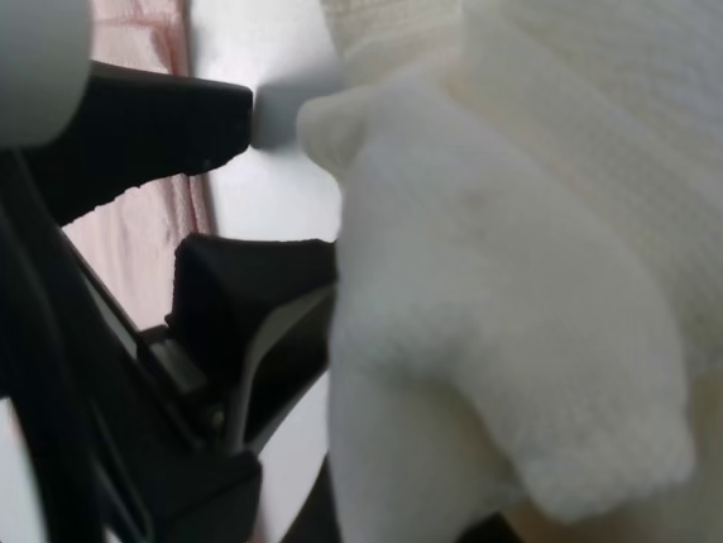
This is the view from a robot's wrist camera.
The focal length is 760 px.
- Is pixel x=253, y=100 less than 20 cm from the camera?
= No
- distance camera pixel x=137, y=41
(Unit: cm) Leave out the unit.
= 27.9
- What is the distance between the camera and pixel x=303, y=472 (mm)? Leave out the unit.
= 295
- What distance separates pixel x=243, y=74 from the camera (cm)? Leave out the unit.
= 24.4
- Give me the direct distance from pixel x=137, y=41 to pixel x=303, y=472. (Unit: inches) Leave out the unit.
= 6.8
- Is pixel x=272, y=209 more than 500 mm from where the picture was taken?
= No
